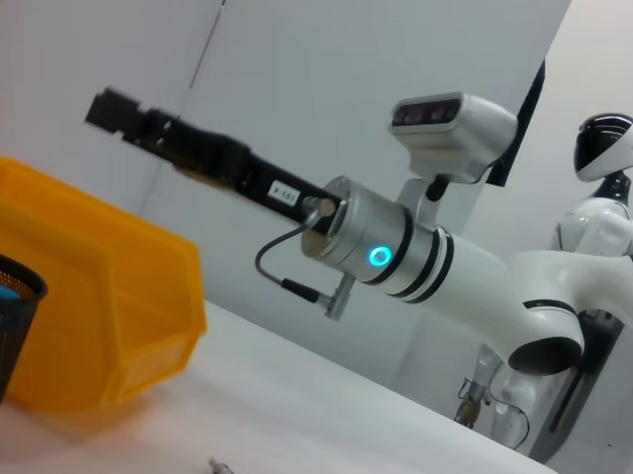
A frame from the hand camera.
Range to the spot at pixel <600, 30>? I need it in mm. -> Around 2579 millimetres.
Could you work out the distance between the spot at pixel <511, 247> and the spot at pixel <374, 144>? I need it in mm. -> Approximately 1899 millimetres.
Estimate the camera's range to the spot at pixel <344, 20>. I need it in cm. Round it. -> Roughly 89 centimetres.
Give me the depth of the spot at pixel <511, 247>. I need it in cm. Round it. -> It's 267 centimetres away.
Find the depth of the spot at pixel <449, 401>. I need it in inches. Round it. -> Close to 107 inches.
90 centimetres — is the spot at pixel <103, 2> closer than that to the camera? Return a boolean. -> True
